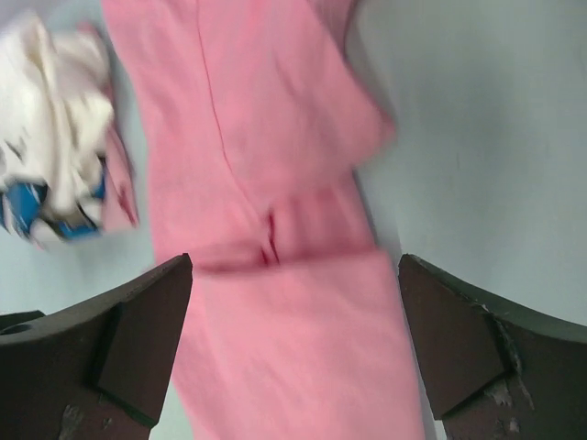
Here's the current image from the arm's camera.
Not the pixel distance, the real one: how far is pixel 567,97 from pixel 68,78 in centimeters? Just the number. Answer: 35.9
How far does the camera sit from pixel 265,207 in centimeters? Just the number. Answer: 24.3
the depth at pixel 451,181 in centimeters? Just the number. Answer: 18.4
how far away is pixel 567,97 from the camera in this shot
(in centimeters) Just the number. Answer: 15.4
Say the depth of pixel 361,170. (in centimeters) Just the number. Answer: 21.1
